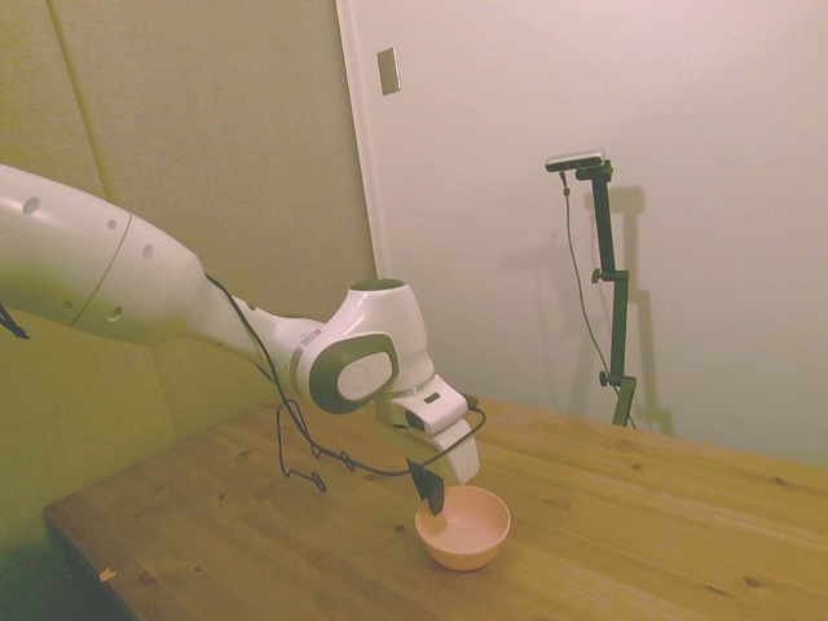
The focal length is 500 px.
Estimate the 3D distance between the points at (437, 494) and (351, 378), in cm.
26.1
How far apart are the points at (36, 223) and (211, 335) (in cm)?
22.3
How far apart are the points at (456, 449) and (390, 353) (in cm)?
14.1
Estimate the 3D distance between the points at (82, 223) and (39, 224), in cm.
2.7
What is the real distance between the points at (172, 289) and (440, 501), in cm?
47.1
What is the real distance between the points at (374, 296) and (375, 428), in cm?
24.8
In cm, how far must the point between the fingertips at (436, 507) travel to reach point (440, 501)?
2.0
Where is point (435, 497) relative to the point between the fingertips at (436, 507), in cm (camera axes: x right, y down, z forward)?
-0.3, -2.4, -2.3
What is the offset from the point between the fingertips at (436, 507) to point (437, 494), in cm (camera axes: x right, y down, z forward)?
0.1, -2.6, -2.1
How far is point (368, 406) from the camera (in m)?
0.732
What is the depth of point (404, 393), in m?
0.617
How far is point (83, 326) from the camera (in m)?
0.416
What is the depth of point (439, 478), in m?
0.694
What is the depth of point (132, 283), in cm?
40.5
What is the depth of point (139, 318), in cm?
41.8
